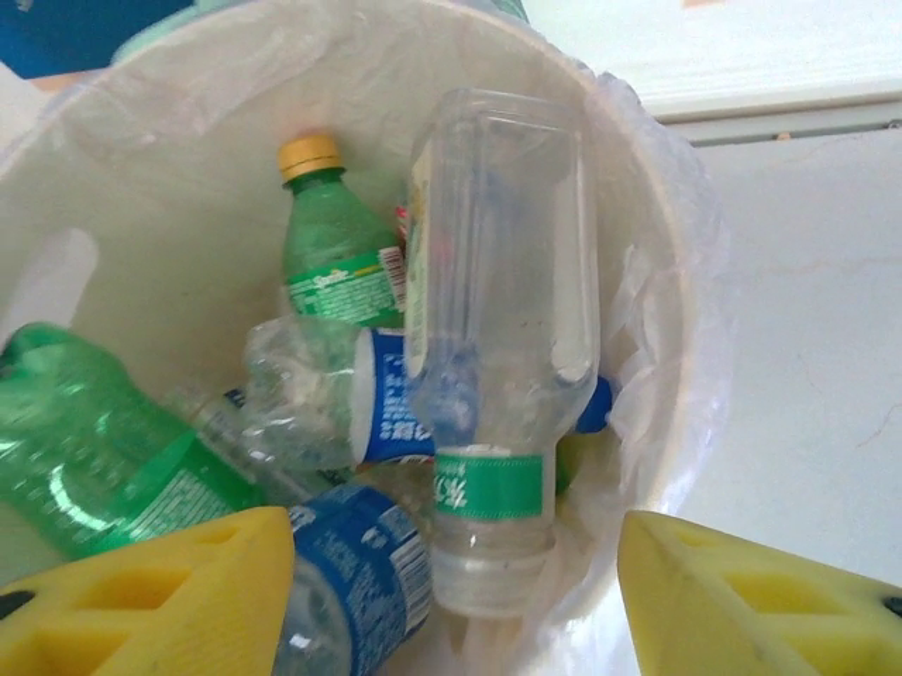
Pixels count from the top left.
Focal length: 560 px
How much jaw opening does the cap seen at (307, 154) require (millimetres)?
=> 17
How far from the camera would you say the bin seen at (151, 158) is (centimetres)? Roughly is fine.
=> 24
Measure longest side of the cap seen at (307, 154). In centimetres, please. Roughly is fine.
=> 3
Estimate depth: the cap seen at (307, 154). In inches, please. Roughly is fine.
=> 10
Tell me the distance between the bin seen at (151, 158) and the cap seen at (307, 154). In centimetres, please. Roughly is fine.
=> 7
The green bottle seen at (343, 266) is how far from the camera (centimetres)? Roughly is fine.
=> 25
